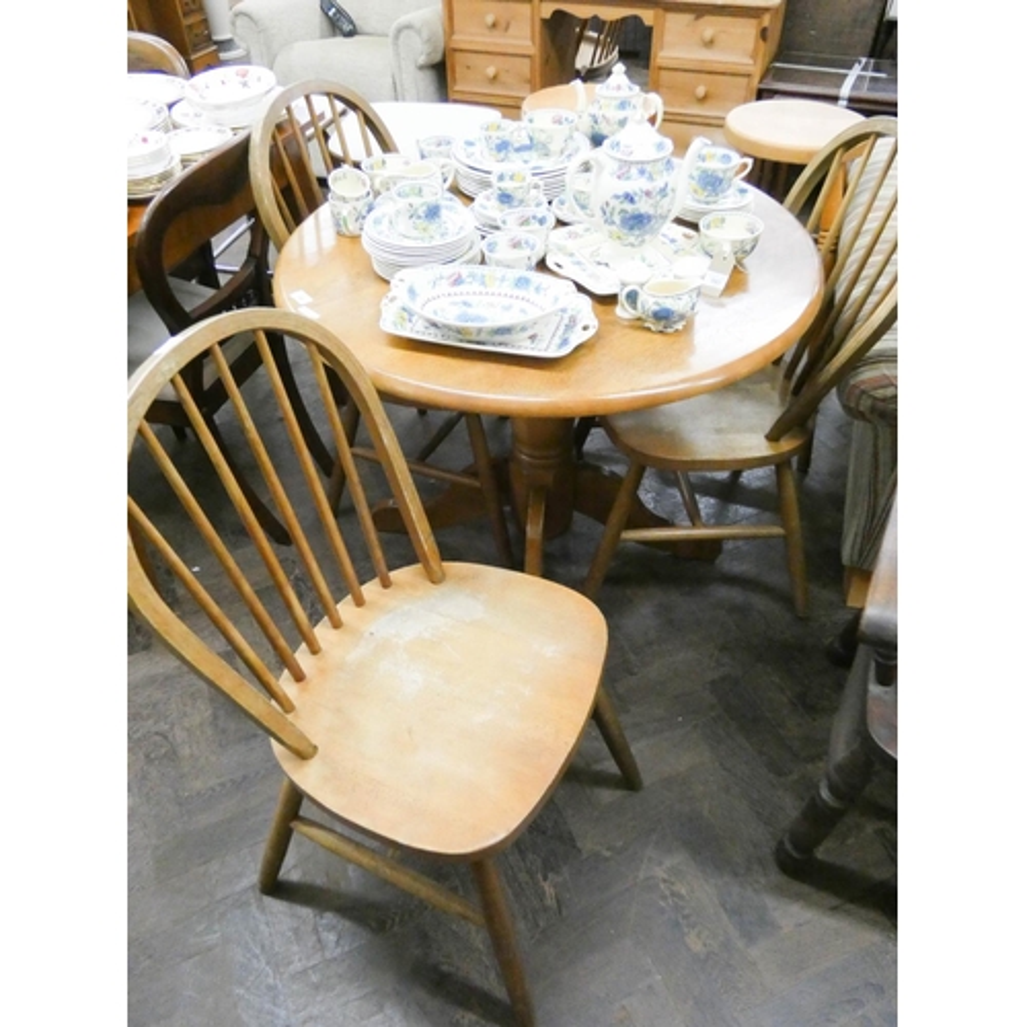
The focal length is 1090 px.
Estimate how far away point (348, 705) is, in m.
1.57
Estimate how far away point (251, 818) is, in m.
1.97
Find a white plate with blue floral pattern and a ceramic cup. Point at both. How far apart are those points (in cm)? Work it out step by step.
White plate with blue floral pattern: pixel (524, 346), depth ≈ 168.0 cm
Ceramic cup: pixel (660, 302), depth ≈ 169.4 cm
Offset in the image plane ≈ 22.1 cm
Depth offset = 169.4 - 168.0 = 1.4 cm
Total distance = √(offset in the image plane² + depth offset²) = √(22.1² + 1.4²) = 22.1 cm
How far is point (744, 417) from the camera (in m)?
2.08
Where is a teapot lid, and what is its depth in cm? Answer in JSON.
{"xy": [637, 142], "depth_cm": 177.5}
